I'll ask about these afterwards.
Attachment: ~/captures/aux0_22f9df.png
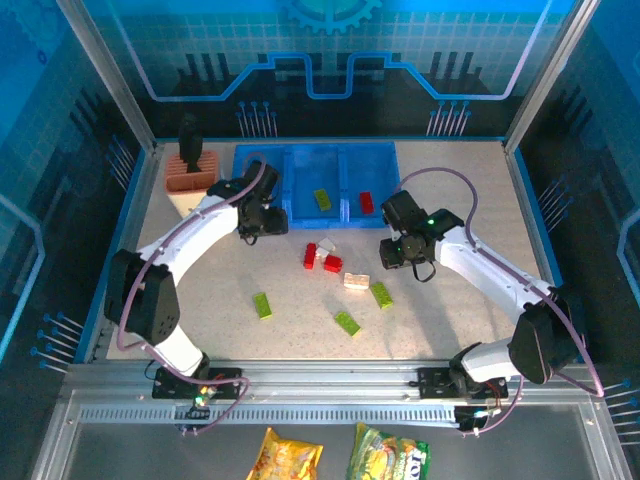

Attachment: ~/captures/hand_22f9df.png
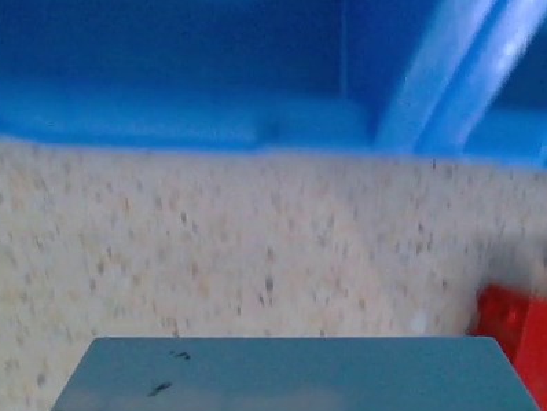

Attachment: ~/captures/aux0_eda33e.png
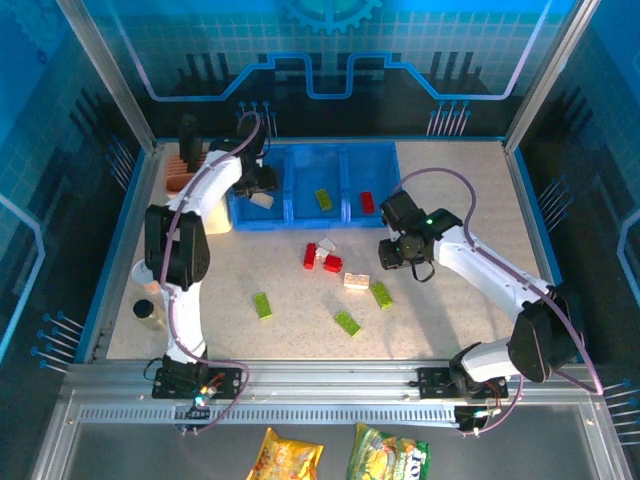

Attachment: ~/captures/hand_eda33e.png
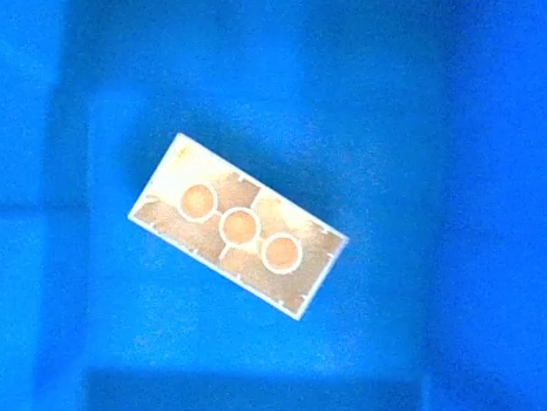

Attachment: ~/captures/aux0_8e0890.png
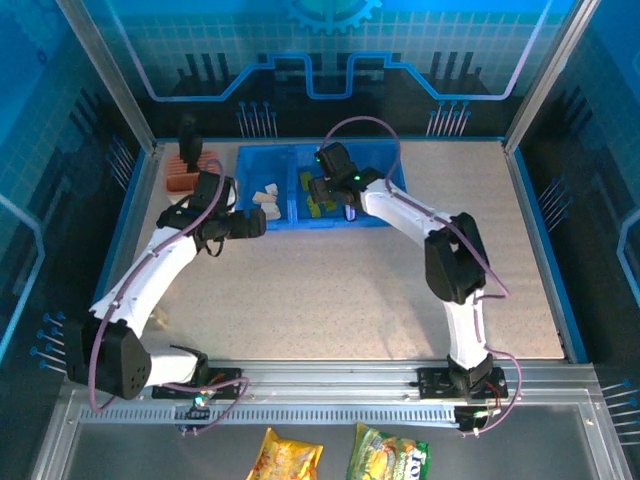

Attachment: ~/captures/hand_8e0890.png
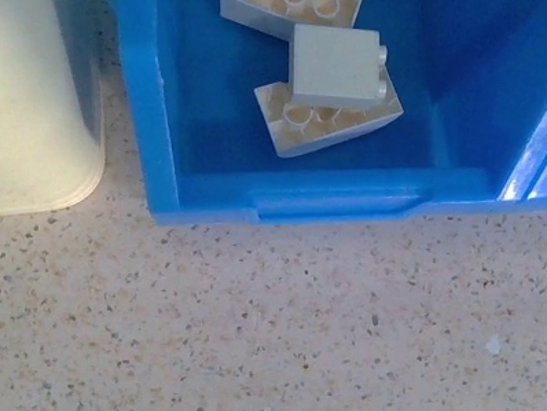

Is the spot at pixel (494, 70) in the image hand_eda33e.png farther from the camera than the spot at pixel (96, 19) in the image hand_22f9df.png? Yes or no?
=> no
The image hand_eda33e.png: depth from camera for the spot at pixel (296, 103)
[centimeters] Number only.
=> 19.6
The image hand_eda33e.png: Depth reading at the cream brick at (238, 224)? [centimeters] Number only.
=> 17.4
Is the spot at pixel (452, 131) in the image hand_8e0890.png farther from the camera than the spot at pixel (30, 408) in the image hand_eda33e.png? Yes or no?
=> yes
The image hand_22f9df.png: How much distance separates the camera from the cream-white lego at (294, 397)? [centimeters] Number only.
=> 7.2
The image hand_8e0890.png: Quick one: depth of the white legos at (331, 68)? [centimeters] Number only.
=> 23.8
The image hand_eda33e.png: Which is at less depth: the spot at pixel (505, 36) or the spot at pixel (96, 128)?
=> spot at pixel (505, 36)
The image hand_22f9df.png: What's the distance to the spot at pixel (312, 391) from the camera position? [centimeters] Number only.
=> 7.3
